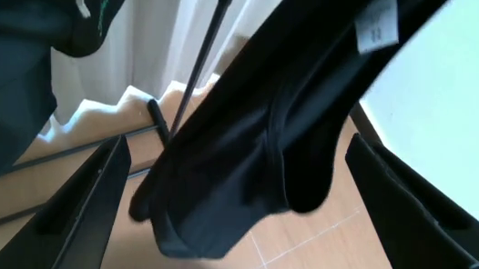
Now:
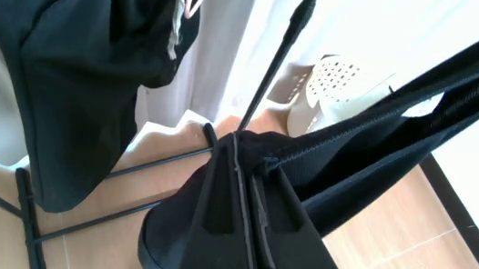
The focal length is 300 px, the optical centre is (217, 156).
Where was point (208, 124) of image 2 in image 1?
[153, 101]
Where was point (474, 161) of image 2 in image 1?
[408, 131]
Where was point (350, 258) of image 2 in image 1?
[299, 230]
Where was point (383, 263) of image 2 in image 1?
[329, 231]
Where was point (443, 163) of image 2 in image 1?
[381, 134]
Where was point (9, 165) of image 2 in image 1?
out of view
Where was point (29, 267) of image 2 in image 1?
out of view
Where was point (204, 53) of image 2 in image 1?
[140, 20]
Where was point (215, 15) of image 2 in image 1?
out of view
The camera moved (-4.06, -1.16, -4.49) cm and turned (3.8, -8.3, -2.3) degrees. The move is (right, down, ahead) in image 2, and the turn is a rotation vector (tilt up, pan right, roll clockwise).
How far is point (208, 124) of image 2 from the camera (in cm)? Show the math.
In image 1: (153, 101)
Lens distortion: small
Without the rotation = (153, 101) rotated by (-3.8, 8.3, 2.3) degrees = (200, 121)
Shift in x = 200 - 208 = -8 px, too small to triangulate
Depth ≈ 137.1 cm
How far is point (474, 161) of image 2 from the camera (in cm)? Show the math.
In image 1: (408, 131)
Lens distortion: small
Without the rotation = (408, 131) rotated by (-3.8, 8.3, 2.3) degrees = (476, 159)
Shift in x = 476 - 474 = 2 px, too small to triangulate
Depth ≈ 128.6 cm
